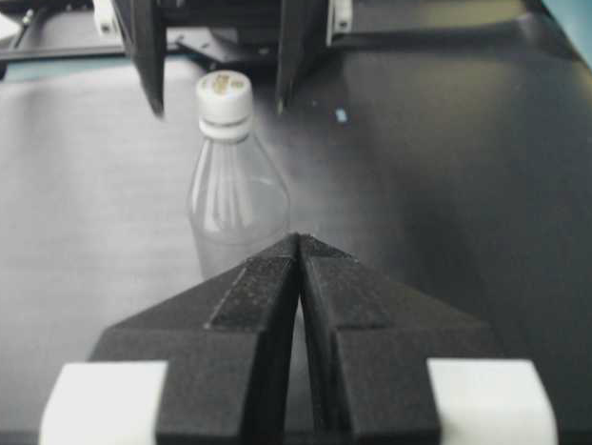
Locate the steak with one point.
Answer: I can't see the steak here.
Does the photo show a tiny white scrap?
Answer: yes
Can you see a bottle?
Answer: yes
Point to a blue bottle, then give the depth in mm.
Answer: I can't find the blue bottle in this picture.
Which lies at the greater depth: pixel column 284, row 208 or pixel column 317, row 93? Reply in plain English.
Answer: Comparing pixel column 317, row 93 and pixel column 284, row 208, the more distant object is pixel column 317, row 93.
